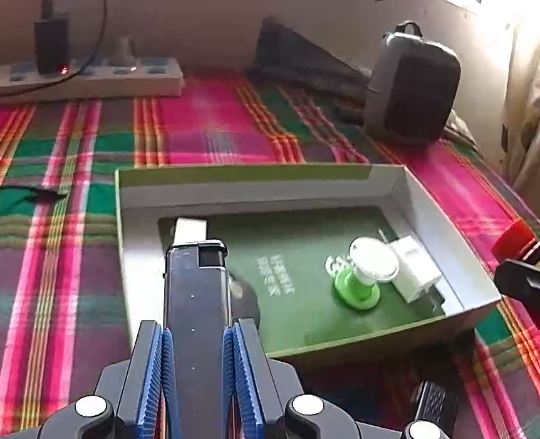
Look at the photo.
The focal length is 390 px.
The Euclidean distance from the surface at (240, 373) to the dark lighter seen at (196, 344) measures 2.4cm.
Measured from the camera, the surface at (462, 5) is 55.7cm away.
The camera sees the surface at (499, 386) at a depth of 21.6cm.
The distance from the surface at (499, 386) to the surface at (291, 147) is 28.1cm.
